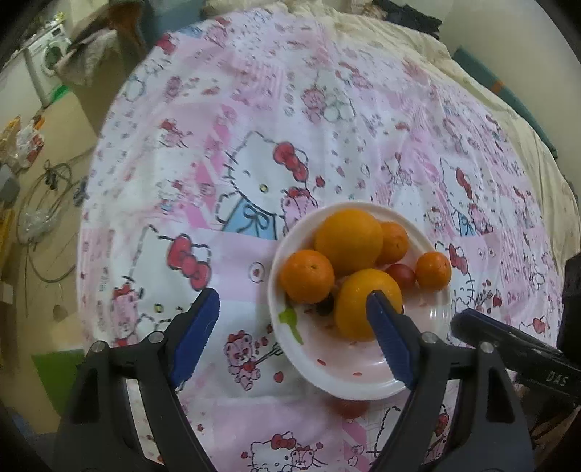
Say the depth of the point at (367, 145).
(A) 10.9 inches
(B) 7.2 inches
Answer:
A
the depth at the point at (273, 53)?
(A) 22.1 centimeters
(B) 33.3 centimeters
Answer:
B
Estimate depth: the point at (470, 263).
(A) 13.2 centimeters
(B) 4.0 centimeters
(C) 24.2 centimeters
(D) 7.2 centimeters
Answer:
C
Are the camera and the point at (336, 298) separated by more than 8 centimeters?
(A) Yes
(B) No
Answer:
A
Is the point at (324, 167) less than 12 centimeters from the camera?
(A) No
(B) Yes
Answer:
A
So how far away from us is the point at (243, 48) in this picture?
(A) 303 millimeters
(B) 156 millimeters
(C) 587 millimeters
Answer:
A
